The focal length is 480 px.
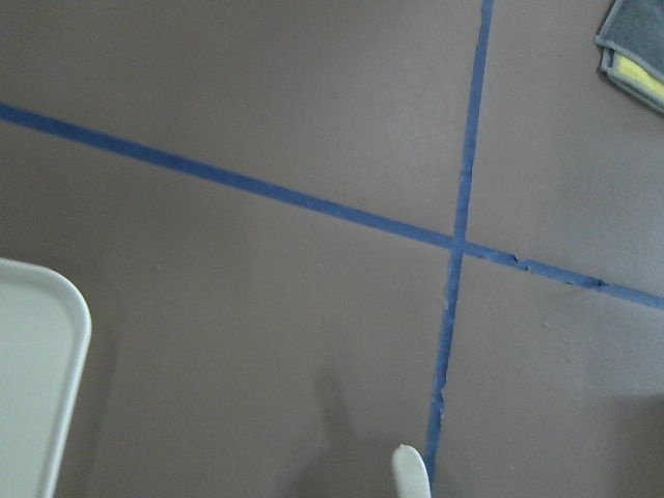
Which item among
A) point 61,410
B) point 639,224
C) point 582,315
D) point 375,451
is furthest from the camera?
point 639,224

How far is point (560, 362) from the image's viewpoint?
0.364m

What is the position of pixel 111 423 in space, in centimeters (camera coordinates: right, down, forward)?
(-12.7, 9.9, 27.7)

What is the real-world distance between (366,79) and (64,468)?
0.317 m

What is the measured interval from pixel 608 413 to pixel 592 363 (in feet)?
0.127

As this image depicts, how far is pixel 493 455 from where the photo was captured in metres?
0.337

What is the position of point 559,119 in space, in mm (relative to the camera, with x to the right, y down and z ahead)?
(190, -111, 404)

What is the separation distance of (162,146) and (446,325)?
0.228 meters

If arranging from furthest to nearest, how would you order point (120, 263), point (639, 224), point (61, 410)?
point (639, 224), point (120, 263), point (61, 410)

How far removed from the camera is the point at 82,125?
0.300 metres

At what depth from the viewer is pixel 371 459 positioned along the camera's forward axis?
313 mm

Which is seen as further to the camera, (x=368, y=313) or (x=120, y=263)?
(x=368, y=313)

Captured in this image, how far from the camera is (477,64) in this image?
390 mm

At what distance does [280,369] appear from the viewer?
30.7cm

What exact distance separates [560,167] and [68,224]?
365 mm

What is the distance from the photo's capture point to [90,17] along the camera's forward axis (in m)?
0.312

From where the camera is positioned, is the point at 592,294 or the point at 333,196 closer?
the point at 333,196

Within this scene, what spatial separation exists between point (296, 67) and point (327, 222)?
0.375 feet

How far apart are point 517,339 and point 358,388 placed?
0.128m

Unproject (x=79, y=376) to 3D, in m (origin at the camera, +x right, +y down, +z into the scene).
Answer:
(-0.144, 0.071, 0.273)

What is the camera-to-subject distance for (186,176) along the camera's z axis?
312 millimetres

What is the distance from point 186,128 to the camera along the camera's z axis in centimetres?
31.7

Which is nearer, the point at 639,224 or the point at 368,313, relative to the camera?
the point at 368,313
